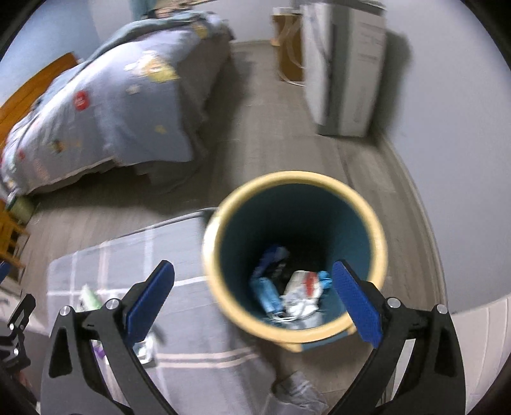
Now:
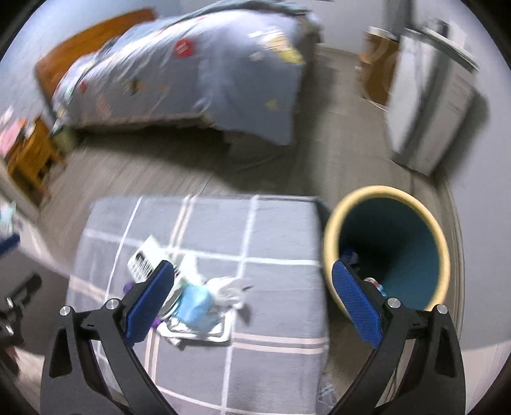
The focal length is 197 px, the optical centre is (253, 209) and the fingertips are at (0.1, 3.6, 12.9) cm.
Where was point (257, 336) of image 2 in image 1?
[175, 355]
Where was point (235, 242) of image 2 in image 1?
[140, 274]
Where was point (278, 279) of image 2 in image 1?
[178, 301]
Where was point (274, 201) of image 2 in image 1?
[165, 226]
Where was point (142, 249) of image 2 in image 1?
[83, 297]
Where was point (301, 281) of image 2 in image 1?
[197, 299]
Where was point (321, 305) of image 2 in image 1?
[221, 319]
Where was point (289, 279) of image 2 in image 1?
[186, 299]
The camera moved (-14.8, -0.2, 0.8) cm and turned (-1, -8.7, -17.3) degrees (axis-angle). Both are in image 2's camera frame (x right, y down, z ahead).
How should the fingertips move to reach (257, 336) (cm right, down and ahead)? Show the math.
In image 1: (175, 355)
Lens distortion: too large to triangulate
Estimated depth ≈ 23.0 cm
Right of the camera ≈ 0.6 cm
Down from the camera ≈ 17.6 cm
From the fingertips = (right, down, depth) - fingertips = (0.6, 17.6, 23.0) - (0.1, 3.6, 12.9) = (0.5, 14.0, 10.1) cm
Would the fingertips close on that exact spot? no
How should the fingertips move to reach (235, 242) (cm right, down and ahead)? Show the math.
In image 1: (140, 274)
Lens distortion: too large to triangulate
Estimated depth ≈ 31.3 cm
Right of the camera ≈ -2.8 cm
Down from the camera ≈ 5.4 cm
From the fingertips = (right, down, depth) - fingertips = (-2.8, 5.4, 31.3) - (0.1, 3.6, 12.9) = (-2.9, 1.8, 18.4) cm
Would the fingertips close on that exact spot? no
